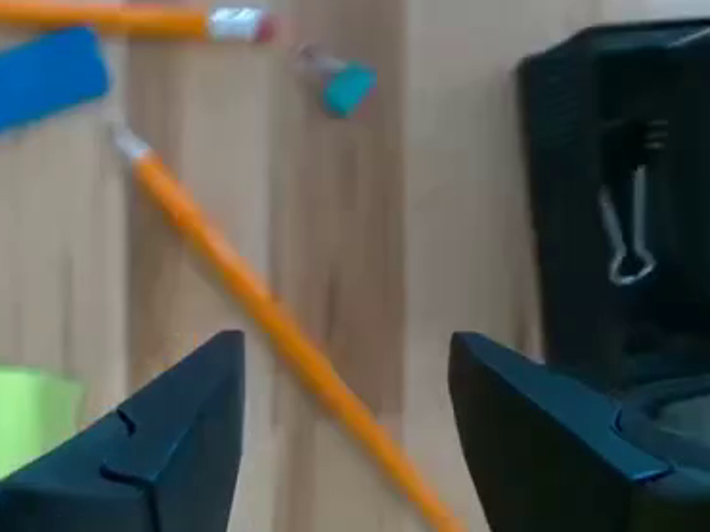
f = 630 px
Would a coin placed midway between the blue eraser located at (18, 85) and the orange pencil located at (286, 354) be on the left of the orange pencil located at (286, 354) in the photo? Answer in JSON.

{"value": "yes"}

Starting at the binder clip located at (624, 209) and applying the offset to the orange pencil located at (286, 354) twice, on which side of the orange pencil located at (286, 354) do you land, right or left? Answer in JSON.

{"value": "left"}

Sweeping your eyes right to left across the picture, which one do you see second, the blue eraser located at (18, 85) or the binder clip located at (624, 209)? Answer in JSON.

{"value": "the blue eraser"}

